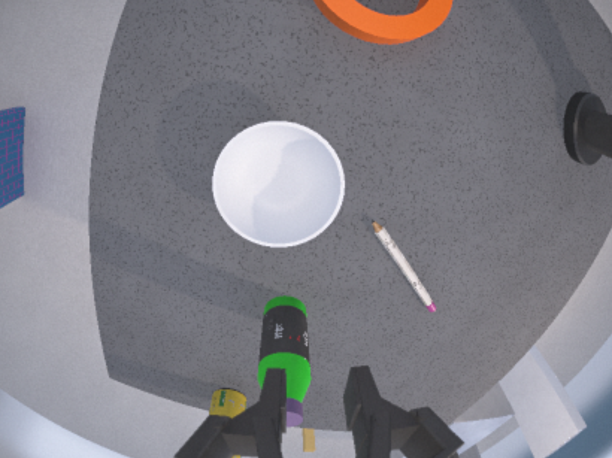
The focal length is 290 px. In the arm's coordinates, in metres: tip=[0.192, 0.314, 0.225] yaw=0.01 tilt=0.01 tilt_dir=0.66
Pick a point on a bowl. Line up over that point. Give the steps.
Bowl: at (278, 184)
Where the gripper would land: (302, 229)
Error right in the image ≈ -0.021 m
Error up in the image ≈ 0.034 m
Image right, in the arm's axes = (cos(yaw), sin(yaw)) = (cos(0.01), sin(0.01)) = (1.000, 0.010)
Image up, in the arm's axes = (-sin(yaw), cos(yaw)) = (-0.010, 1.000)
Move = error right × image right + error up × image up = -0.021 × (1.000, 0.010) + 0.034 × (-0.010, 1.000) = (-0.021, 0.034) m
New position = tip + move = (0.192, 0.314) + (-0.021, 0.034) = (0.171, 0.348) m
Length of the move = √((-0.021)² + 0.034²) = 0.040 m
Lined up already (within 0.02 m)? 0.040 ≥ 0.02, so no
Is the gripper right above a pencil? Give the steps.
Pencil: at (403, 264)
Where the gripper would land: (302, 229)
Error right in the image ≈ 0.102 m
Error up in the image ≈ -0.044 m
Image right, in the arm's axes = (cos(yaw), sin(yaw)) = (cos(0.01), sin(0.01)) = (1.000, 0.010)
Image up, in the arm's axes = (-sin(yaw), cos(yaw)) = (-0.010, 1.000)
Move = error right × image right + error up × image up = 0.102 × (1.000, 0.010) + (-0.044) × (-0.010, 1.000) = (0.102, -0.043) m
New position = tip + move = (0.192, 0.314) + (0.102, -0.043) = (0.294, 0.271) m
Length of the move = √(0.102² + (-0.043)²) = 0.111 m
Lined up (within 0.02 m)? 0.111 ≥ 0.02, so no
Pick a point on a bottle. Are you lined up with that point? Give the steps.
Bottle: at (287, 351)
Where the gripper would land: (302, 229)
Error right in the image ≈ -0.014 m
Error up in the image ≈ -0.087 m
Image right, in the arm's axes = (cos(yaw), sin(yaw)) = (cos(0.01), sin(0.01)) = (1.000, 0.010)
Image up, in the arm's axes = (-sin(yaw), cos(yaw)) = (-0.010, 1.000)
Move = error right × image right + error up × image up = -0.014 × (1.000, 0.010) + (-0.087) × (-0.010, 1.000) = (-0.013, -0.087) m
New position = tip + move = (0.192, 0.314) + (-0.013, -0.087) = (0.179, 0.227) m
Length of the move = √((-0.013)² + (-0.087)²) = 0.088 m
Lined up (within 0.02 m)? 0.088 ≥ 0.02, so no
